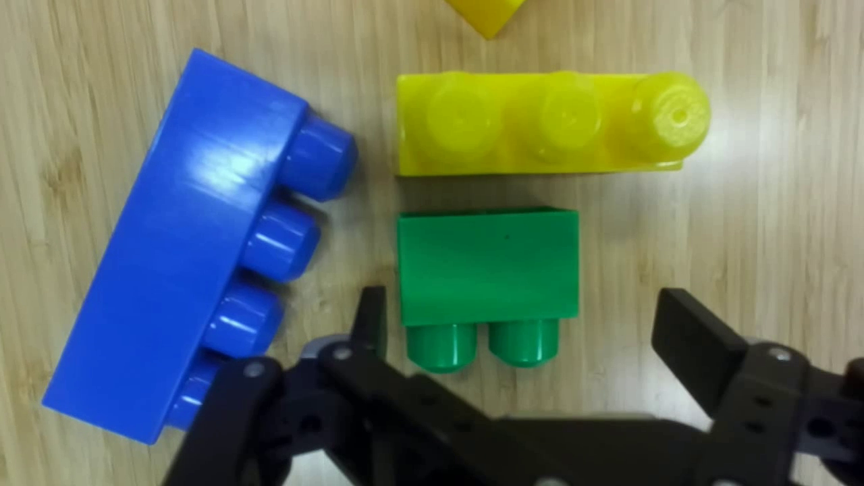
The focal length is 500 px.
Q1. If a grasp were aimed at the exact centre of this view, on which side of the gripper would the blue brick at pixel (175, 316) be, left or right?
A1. Left

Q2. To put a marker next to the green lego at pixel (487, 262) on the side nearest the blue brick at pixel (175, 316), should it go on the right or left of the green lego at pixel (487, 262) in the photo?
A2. Left

